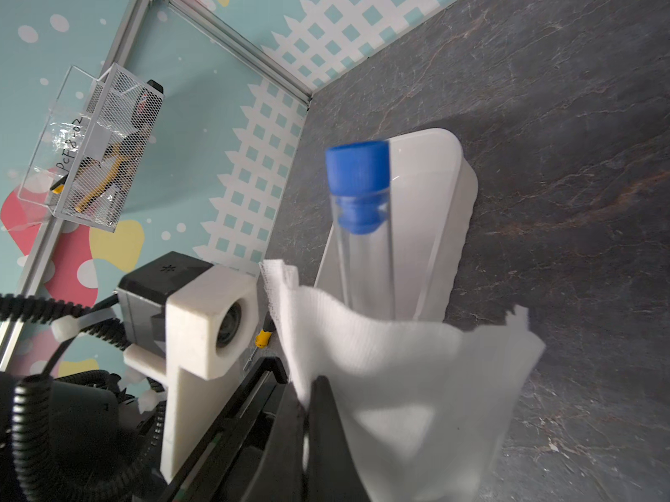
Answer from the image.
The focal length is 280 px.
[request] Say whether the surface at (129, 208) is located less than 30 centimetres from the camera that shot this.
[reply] no
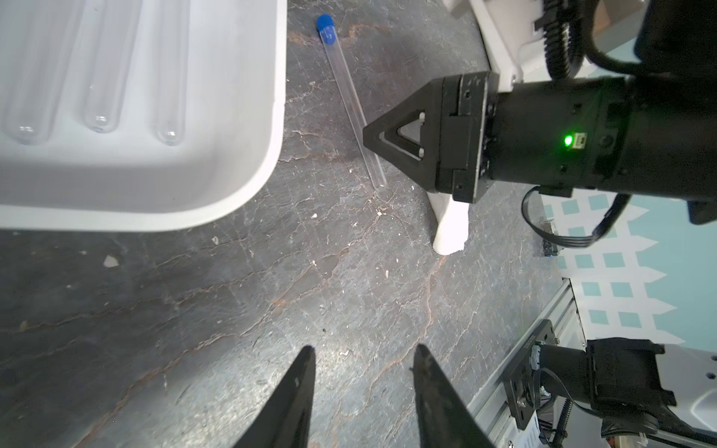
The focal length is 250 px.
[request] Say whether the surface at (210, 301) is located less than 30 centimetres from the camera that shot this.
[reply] yes
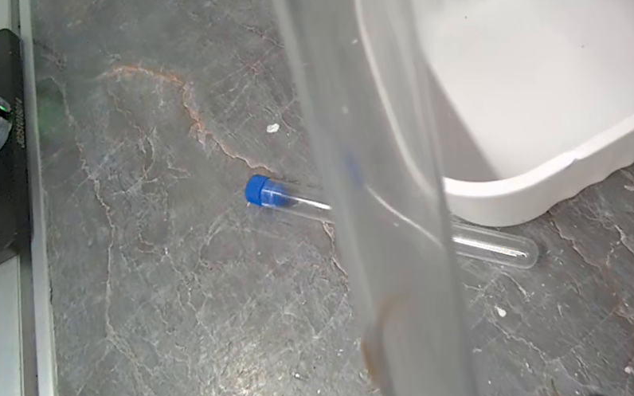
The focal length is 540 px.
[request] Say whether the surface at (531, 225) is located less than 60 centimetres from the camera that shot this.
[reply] yes
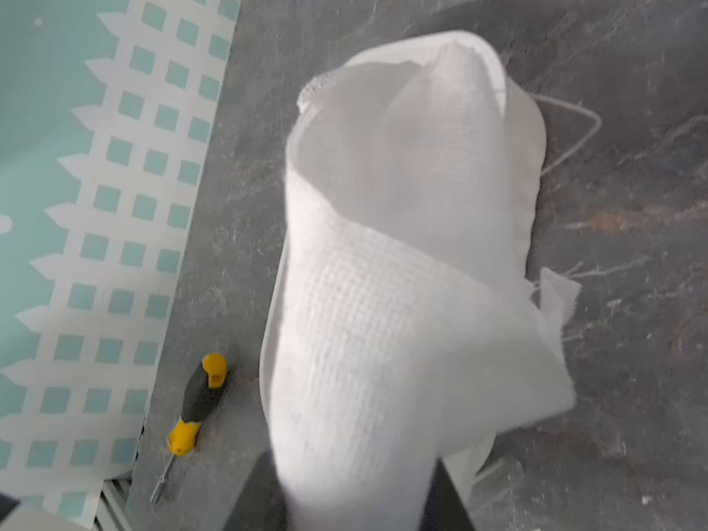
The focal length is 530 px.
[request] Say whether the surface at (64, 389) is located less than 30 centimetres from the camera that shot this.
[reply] no
